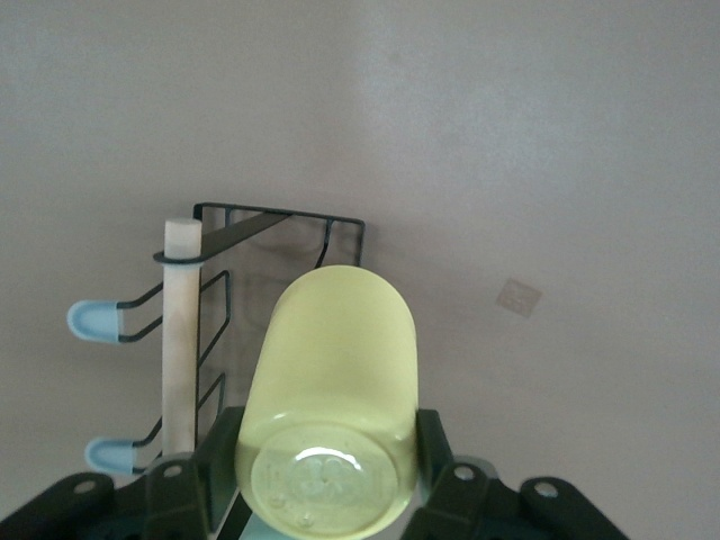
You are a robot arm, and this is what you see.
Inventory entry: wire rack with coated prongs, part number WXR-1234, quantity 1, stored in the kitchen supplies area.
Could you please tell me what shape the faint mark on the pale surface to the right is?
A small square
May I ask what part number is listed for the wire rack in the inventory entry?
WXR-1234
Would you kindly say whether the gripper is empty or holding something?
The gripper is holding something between its fingers.
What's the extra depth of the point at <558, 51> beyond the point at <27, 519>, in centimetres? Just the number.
20.3
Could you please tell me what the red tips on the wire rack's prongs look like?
They're light blue, not red, and rounded.
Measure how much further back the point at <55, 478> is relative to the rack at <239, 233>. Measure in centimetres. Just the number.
17.6
